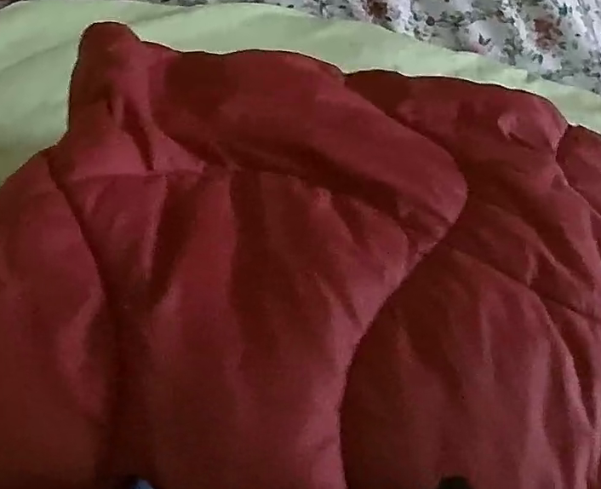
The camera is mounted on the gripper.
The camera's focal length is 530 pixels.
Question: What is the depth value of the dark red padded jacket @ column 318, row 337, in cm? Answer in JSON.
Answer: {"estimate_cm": 14.7}

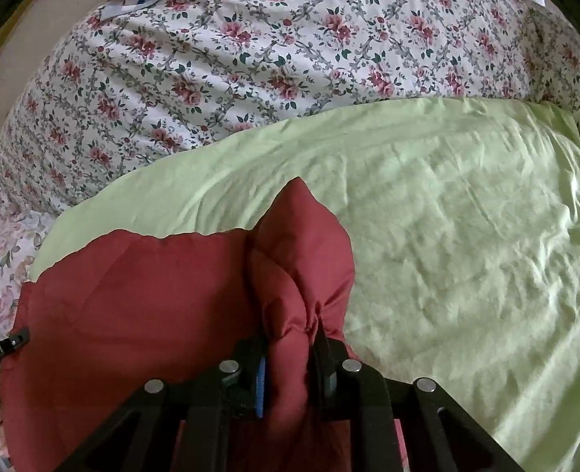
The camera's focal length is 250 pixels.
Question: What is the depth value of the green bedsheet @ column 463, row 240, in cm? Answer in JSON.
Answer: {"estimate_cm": 17.2}

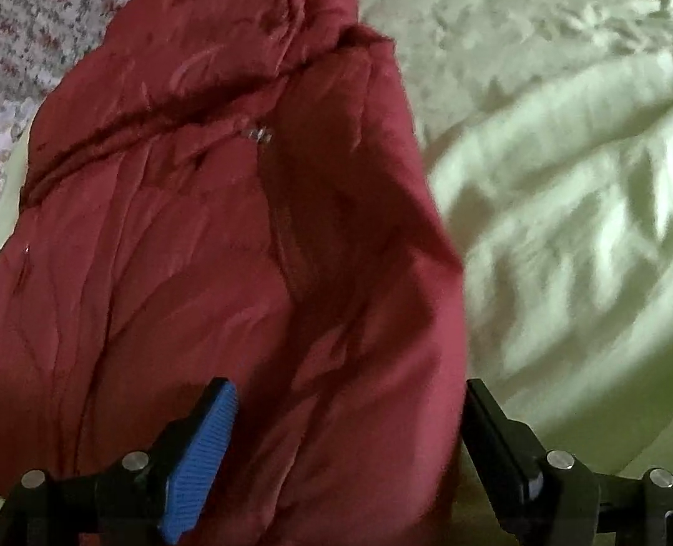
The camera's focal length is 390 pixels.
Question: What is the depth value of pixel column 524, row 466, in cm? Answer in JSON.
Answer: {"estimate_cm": 6.7}

